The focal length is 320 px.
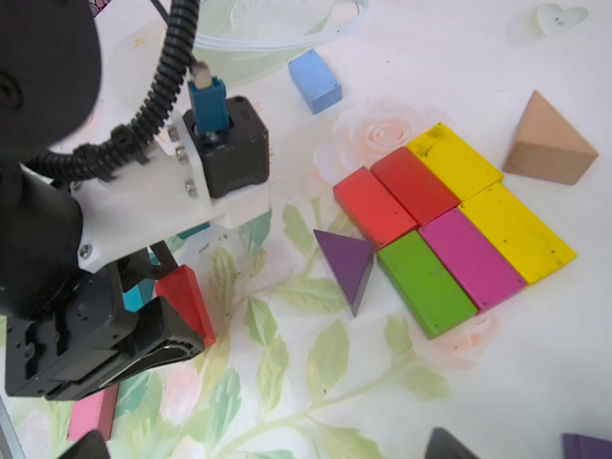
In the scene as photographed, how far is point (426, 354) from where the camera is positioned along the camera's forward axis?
20.3cm

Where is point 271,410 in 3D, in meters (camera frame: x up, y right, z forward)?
(-0.112, -0.023, 0.204)

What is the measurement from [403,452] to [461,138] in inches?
7.65

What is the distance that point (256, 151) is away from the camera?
143mm

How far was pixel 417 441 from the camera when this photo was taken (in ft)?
0.603

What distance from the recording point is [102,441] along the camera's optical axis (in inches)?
3.19

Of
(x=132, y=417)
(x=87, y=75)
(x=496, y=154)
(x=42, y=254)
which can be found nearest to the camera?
(x=87, y=75)

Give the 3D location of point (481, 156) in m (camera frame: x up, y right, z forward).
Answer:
(0.047, 0.123, 0.255)

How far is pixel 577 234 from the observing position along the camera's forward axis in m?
0.219

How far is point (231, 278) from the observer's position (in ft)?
0.823

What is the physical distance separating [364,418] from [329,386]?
27 mm

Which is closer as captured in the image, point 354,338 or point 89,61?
point 89,61

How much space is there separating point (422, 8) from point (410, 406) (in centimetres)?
32.5

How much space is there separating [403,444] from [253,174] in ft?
0.538

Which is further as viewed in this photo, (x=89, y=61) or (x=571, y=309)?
(x=571, y=309)

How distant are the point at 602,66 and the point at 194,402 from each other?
0.365 m

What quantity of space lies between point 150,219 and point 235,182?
0.041 meters

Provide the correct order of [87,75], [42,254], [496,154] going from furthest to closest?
[496,154]
[42,254]
[87,75]

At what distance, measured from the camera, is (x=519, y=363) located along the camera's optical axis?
0.634 feet

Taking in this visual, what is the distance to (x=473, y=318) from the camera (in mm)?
208

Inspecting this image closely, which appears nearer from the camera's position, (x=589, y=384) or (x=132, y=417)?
(x=589, y=384)

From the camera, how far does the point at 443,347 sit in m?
0.204

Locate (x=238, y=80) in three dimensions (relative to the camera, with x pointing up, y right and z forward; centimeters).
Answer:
(14.7, -7.5, 35.2)
